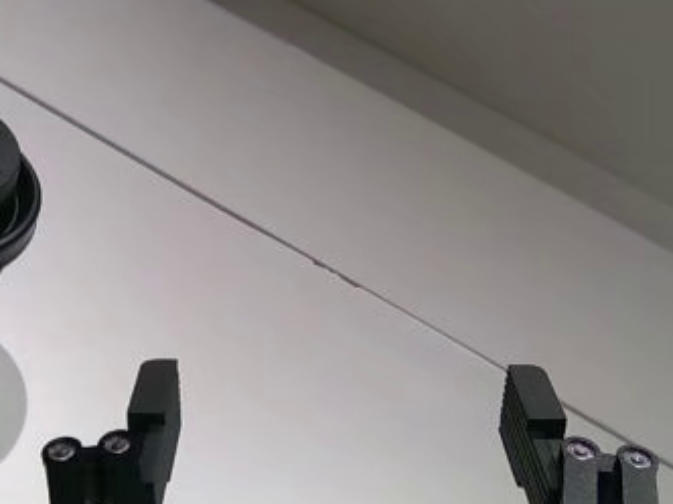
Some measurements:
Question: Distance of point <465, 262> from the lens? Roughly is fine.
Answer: About 59 cm.

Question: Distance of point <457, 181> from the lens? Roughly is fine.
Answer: About 72 cm.

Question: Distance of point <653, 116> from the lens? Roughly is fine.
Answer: About 94 cm.

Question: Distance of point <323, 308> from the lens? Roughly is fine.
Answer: About 45 cm.

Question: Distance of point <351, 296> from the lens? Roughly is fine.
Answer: About 47 cm.

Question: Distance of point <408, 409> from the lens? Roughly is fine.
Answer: About 42 cm.

